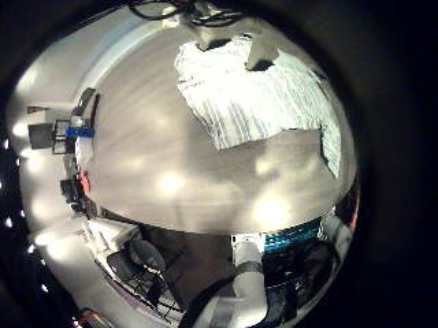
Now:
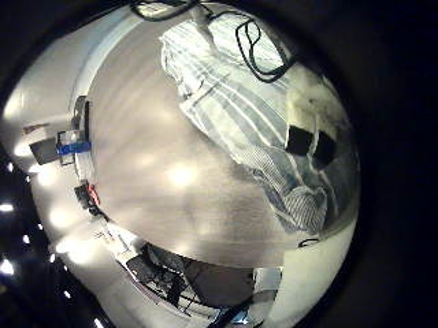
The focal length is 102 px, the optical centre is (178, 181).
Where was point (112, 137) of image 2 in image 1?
[121, 125]
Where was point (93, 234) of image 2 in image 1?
[74, 231]
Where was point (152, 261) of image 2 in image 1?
[133, 261]
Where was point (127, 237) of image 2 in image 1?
[108, 235]
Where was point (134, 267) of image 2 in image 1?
[114, 263]
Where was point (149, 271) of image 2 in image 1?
[129, 269]
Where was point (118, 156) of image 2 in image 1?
[123, 141]
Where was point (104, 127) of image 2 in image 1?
[114, 118]
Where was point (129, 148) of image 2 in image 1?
[136, 134]
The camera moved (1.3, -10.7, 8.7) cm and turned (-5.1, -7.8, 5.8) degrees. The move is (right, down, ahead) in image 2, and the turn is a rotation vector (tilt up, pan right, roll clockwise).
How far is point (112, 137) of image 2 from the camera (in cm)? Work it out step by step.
Match in image 1: (121, 125)
Lens distortion: too large to triangulate
Estimated depth ≈ 34.1 cm
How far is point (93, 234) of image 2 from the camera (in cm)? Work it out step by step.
Match in image 1: (74, 231)
Lens distortion: too large to triangulate
Estimated depth ≈ 297.8 cm
